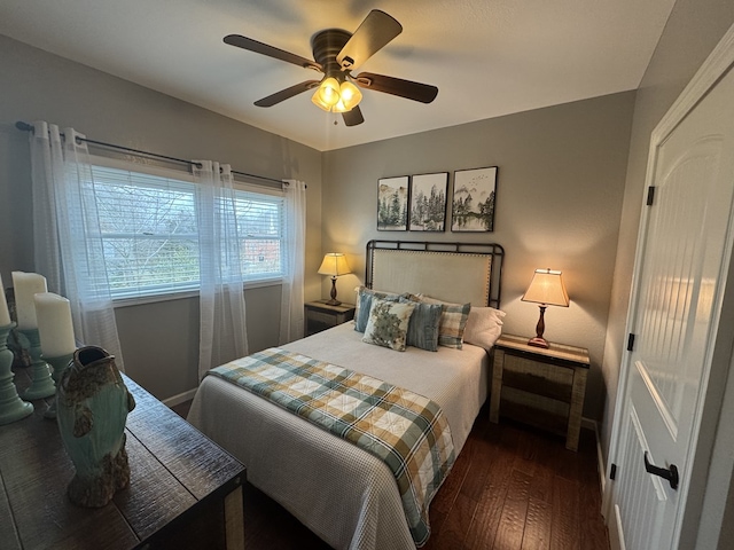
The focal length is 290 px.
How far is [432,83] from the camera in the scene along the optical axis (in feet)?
6.81

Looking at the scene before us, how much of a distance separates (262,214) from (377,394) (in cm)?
232

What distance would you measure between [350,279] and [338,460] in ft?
8.35

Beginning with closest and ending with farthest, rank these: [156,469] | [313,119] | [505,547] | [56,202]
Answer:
[156,469] → [505,547] → [56,202] → [313,119]

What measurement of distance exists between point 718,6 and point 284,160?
3.12 m

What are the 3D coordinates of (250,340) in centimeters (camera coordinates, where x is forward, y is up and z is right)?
(312, -70, -124)

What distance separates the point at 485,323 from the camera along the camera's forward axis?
8.05 feet

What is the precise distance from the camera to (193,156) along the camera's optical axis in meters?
2.52

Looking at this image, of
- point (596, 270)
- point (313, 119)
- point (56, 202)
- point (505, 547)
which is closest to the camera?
point (505, 547)

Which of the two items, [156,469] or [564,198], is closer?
[156,469]

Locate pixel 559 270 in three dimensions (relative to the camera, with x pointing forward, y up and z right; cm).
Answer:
(238, 3, 156)

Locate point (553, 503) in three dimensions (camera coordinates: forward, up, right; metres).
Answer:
(1.68, -1.31, 1.07)

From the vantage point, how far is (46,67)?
1813 millimetres

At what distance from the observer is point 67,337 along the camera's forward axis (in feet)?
2.79

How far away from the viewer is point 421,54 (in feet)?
5.75

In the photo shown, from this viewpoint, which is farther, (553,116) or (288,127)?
(288,127)

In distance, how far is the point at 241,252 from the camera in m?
2.97

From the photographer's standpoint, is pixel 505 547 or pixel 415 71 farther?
pixel 415 71

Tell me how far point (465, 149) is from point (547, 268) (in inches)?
51.0

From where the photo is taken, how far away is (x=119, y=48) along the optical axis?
1777mm

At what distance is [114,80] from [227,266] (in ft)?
5.04

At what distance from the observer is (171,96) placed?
2.35m

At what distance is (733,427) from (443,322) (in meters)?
1.80
